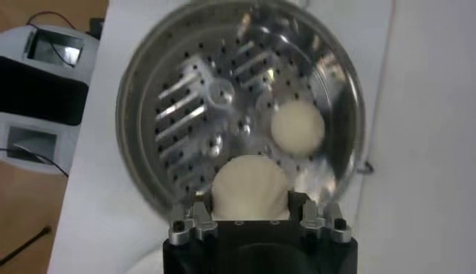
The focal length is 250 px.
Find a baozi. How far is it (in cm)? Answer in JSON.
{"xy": [298, 129], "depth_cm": 31.4}
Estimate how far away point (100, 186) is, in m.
0.470
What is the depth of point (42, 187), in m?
1.130
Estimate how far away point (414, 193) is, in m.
0.534
